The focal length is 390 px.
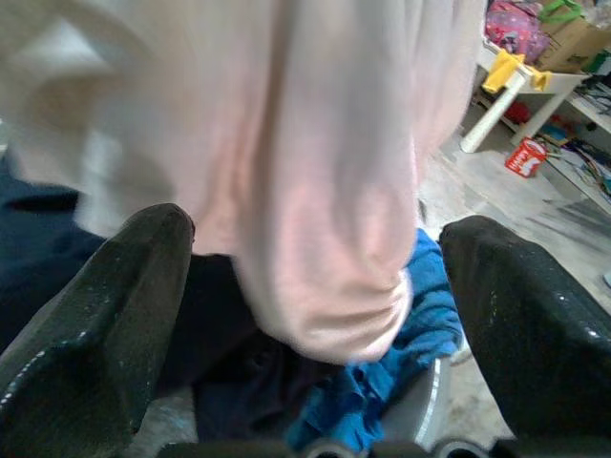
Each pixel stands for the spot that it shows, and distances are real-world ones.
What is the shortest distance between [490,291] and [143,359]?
2.68 inches

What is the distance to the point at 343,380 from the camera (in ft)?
0.913

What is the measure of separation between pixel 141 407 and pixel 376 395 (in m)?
0.255

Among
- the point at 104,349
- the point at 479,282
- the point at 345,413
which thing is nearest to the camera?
the point at 104,349

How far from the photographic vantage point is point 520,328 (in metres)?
0.068

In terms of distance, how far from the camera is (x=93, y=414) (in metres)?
0.061

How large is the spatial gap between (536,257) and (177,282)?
7.5 centimetres

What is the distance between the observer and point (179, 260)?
92 millimetres

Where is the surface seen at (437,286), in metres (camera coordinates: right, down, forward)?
(0.103, 0.048, 0.300)

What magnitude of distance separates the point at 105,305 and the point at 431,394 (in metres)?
0.283

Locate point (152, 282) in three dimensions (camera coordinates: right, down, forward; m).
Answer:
(-0.028, 0.011, 0.073)

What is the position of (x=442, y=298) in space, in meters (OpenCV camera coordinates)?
(0.106, 0.056, 0.298)

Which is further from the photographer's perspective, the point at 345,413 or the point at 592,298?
the point at 345,413

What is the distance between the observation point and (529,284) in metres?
0.068

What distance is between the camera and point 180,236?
9.2 cm

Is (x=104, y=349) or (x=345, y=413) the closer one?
(x=104, y=349)

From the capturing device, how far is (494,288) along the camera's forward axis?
0.253 ft

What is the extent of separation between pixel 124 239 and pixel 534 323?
0.248 feet

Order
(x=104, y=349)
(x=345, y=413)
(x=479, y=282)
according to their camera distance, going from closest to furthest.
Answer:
1. (x=104, y=349)
2. (x=479, y=282)
3. (x=345, y=413)

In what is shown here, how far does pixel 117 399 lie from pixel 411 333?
269mm

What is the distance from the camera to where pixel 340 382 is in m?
0.278

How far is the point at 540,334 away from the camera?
2.49 inches

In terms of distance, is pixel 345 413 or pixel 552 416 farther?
pixel 345 413
